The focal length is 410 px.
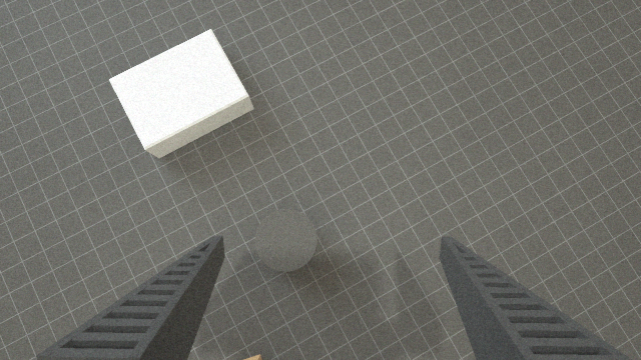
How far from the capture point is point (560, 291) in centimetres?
29.2

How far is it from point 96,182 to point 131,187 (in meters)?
0.026

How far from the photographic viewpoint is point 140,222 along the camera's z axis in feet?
0.962

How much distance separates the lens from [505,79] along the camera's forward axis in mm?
318

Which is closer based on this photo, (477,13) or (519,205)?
(519,205)

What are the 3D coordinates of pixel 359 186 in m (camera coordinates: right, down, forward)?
(0.028, 0.005, 0.301)

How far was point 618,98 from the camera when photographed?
12.52 inches

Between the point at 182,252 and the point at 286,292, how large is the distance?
7.9 cm

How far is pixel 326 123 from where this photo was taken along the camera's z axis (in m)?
0.309

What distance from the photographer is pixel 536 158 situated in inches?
12.14

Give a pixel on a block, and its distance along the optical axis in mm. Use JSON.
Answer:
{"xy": [181, 94], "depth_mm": 279}

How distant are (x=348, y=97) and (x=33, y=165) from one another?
0.237 m

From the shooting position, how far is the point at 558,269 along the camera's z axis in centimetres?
29.5

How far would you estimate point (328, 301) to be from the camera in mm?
287

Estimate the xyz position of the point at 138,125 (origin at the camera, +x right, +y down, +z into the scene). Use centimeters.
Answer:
(-12.2, -3.7, 27.5)

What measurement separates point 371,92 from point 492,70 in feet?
0.319

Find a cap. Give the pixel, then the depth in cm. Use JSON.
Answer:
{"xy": [285, 240], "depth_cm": 27.0}

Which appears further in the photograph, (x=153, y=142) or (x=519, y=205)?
(x=519, y=205)

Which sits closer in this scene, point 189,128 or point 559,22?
point 189,128
